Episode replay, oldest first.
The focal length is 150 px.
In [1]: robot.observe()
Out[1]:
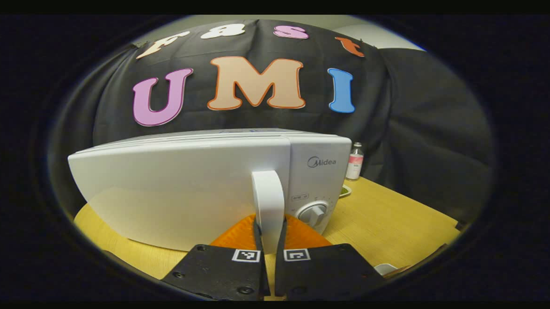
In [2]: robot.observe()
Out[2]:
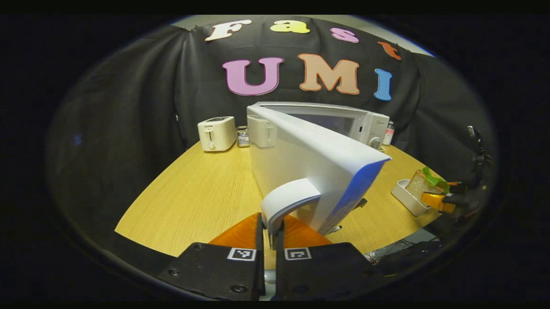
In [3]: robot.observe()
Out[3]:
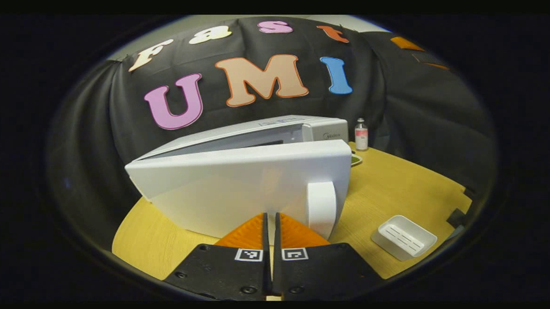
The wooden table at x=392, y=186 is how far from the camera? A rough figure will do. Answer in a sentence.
The wooden table at x=392, y=186 appears at a camera distance of 13 in.
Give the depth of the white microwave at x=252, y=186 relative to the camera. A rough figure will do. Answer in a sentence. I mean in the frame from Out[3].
The scene depth at the white microwave at x=252, y=186 is 5 in.
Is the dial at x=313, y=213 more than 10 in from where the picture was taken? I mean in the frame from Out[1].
No.
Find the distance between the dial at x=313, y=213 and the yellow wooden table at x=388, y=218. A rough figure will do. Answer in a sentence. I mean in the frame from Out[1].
The 3D distance between the dial at x=313, y=213 and the yellow wooden table at x=388, y=218 comes to 12 in.
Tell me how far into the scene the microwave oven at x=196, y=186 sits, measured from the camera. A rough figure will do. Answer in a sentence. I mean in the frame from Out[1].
By my estimate, the microwave oven at x=196, y=186 is 5 in from the camera.
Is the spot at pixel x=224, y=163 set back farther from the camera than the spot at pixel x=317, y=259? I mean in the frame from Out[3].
Yes.
